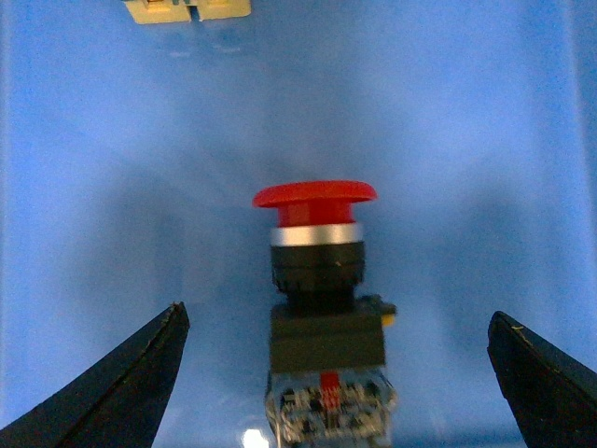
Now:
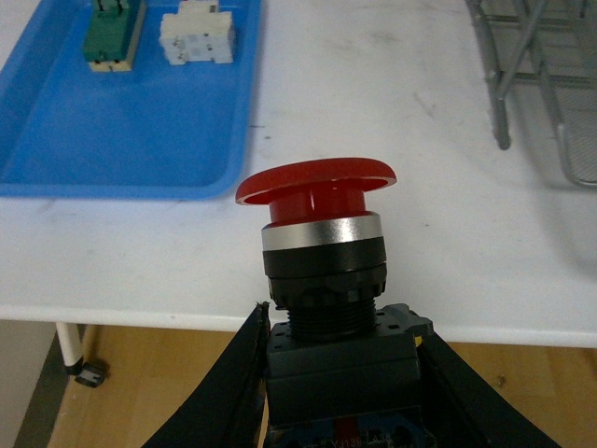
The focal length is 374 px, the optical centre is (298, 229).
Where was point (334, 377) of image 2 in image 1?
moved
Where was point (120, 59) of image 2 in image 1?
out of view
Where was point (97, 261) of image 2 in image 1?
out of view
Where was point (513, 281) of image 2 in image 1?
out of view
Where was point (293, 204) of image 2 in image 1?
moved
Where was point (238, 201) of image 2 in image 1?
moved
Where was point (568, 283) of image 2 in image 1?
out of view
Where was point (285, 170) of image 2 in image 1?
moved
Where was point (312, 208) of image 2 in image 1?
moved
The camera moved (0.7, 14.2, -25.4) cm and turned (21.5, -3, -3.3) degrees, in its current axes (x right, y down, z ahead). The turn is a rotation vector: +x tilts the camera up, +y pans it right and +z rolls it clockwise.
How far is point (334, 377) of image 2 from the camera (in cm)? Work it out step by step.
Match in image 1: it moved, so can't triangulate
Depth ~ 7.6 cm
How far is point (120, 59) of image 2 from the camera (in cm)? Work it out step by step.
Match in image 1: out of view, so can't triangulate
Depth ~ 41.7 cm
